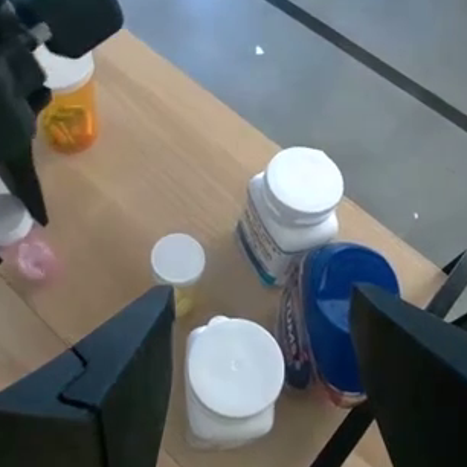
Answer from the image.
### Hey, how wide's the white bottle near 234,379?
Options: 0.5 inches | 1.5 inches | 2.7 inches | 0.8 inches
1.5 inches

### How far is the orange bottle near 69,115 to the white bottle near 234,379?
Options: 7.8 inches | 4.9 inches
7.8 inches

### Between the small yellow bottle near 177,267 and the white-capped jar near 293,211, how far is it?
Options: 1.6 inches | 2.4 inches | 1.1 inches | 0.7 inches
2.4 inches

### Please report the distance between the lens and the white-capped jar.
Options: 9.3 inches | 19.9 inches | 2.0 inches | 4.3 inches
9.3 inches

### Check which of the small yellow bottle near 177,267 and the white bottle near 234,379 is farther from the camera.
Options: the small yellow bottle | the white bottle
the small yellow bottle

